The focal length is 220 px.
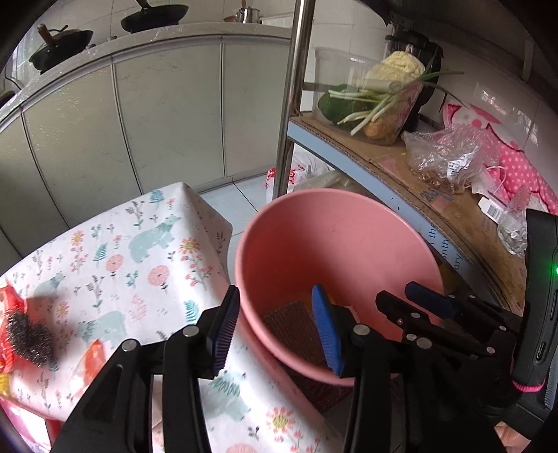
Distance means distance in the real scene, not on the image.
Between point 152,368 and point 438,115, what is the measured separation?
701 mm

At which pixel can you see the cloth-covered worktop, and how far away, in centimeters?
(114,250), 18.5 centimeters

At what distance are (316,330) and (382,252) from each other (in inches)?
6.52

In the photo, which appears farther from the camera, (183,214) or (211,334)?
(183,214)

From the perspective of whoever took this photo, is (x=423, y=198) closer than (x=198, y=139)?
Yes

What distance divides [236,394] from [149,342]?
0.268 ft

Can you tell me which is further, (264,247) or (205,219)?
(205,219)

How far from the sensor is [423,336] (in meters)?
0.095

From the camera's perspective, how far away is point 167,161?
0.755m

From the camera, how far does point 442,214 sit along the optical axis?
22.0 cm

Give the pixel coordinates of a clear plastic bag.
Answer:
(443, 153)

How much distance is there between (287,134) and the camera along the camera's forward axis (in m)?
0.431

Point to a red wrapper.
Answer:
(8, 303)

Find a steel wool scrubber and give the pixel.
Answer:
[30, 336]

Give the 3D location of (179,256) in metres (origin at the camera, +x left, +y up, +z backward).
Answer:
(0.092, -0.019, -0.186)

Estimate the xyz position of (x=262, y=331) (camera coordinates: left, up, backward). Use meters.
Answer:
(0.011, -0.068, -0.144)

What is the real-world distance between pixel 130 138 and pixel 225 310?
2.676ft

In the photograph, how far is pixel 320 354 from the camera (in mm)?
309

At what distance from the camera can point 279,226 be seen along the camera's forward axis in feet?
0.824

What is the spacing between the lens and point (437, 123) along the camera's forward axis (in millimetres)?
405

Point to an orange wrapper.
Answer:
[92,354]

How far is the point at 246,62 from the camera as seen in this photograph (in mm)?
622
